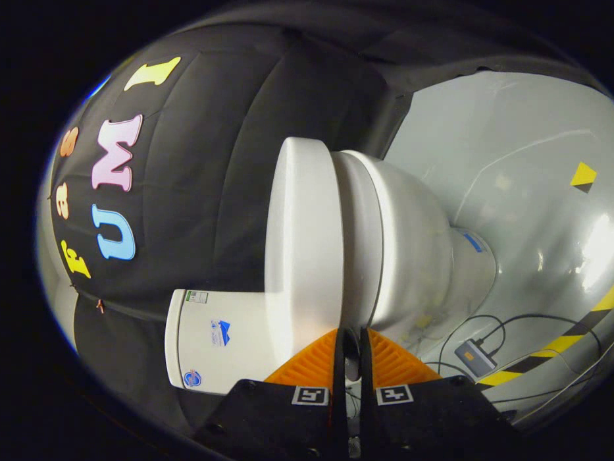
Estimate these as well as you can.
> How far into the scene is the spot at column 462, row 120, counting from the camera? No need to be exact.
~0.41 m
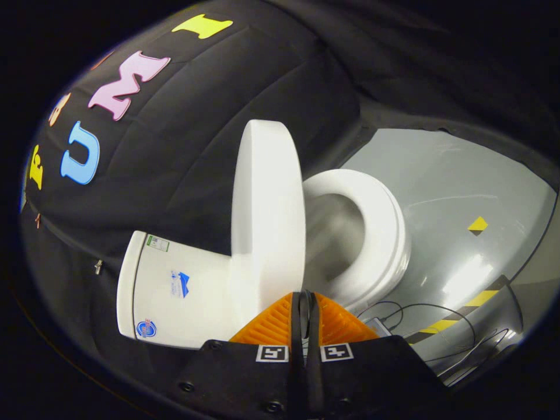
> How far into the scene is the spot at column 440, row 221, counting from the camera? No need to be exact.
~0.44 m
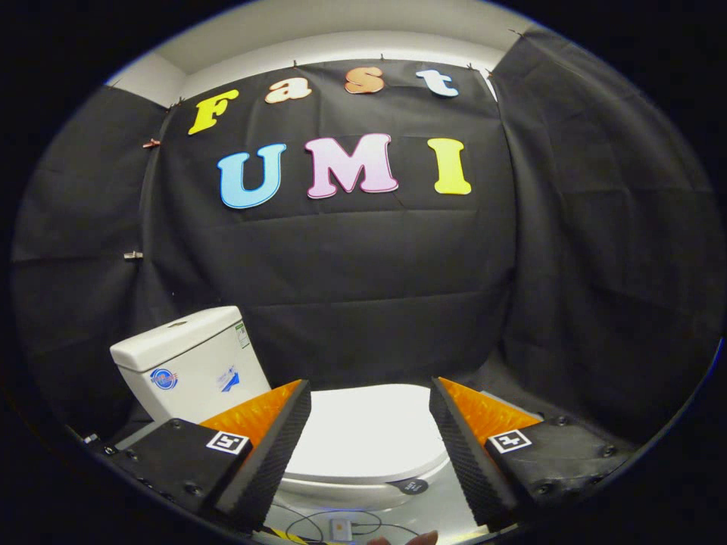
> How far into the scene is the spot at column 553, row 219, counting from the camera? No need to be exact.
~0.73 m
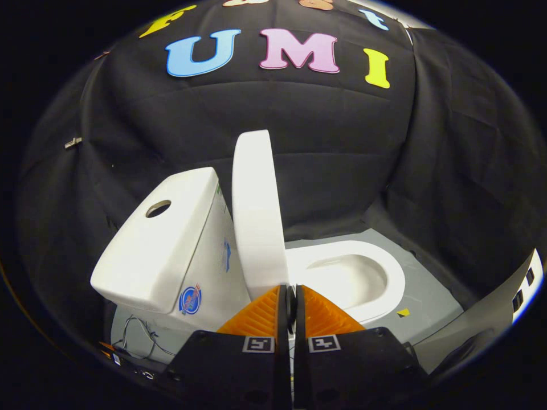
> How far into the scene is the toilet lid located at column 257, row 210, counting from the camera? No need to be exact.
~0.13 m
